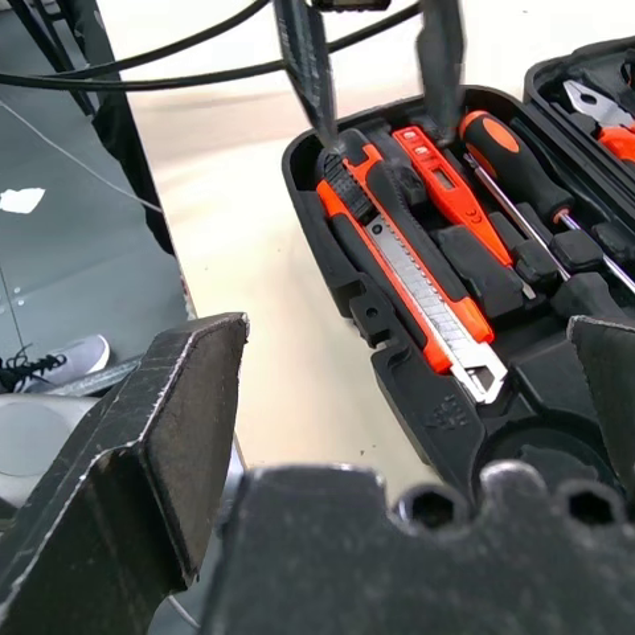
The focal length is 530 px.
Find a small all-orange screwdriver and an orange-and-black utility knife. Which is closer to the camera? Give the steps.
Small all-orange screwdriver: at (445, 189), depth ≈ 26.0 cm
Orange-and-black utility knife: at (414, 270), depth ≈ 23.0 cm
Comparison: 23.0 < 26.0
Closer: orange-and-black utility knife
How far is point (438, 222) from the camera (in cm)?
26.4
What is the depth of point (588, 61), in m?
0.313
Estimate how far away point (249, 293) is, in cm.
24.9
